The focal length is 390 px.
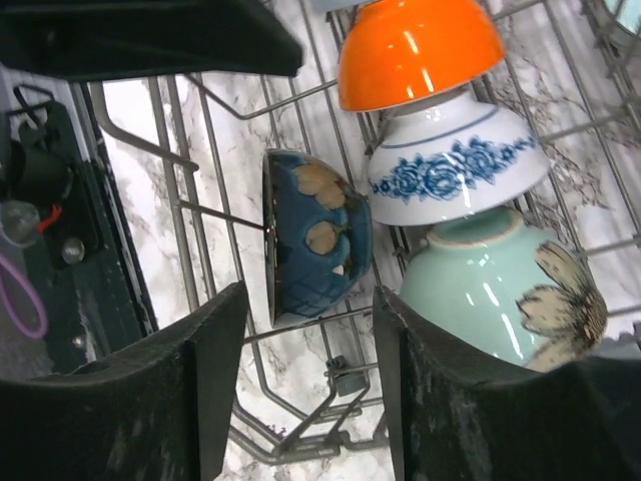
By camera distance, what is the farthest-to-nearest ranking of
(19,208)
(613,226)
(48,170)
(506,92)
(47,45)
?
1. (19,208)
2. (48,170)
3. (506,92)
4. (613,226)
5. (47,45)

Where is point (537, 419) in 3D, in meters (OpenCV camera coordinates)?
(0.021, 0.018, 0.039)

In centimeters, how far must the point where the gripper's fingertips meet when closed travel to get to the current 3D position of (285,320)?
9.5

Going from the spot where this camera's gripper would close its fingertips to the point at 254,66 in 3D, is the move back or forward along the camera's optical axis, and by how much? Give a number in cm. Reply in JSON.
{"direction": "back", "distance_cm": 1.9}

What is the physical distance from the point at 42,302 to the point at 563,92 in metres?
0.572

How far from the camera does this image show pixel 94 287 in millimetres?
429

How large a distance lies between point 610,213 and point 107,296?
482mm

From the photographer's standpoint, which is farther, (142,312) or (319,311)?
(142,312)

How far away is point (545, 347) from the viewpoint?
0.622ft

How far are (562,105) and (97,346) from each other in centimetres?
50.7

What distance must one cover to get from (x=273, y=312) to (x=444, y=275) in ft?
0.325

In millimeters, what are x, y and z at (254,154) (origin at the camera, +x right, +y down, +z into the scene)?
(-69, -89, 396)

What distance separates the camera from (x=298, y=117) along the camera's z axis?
1.257 ft

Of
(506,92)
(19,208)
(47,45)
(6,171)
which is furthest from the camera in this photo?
(19,208)

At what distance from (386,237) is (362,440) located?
6.86 inches

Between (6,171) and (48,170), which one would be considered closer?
(6,171)

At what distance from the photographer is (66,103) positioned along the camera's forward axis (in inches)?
18.43

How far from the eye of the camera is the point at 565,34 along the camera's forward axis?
1.075ft

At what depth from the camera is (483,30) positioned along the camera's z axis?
0.778 ft

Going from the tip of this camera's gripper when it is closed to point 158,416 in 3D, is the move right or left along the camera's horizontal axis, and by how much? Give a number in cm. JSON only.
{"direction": "left", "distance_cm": 2.4}

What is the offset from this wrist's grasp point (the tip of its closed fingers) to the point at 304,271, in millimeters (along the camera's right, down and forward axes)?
(-5, -4, 77)

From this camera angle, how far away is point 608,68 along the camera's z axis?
316 millimetres

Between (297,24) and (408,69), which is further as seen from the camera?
(297,24)

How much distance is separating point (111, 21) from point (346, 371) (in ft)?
0.911

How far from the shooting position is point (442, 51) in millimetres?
230

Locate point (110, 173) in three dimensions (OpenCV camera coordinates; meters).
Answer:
(-0.243, -0.079, 0.445)

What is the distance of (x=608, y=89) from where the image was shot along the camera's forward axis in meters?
0.314
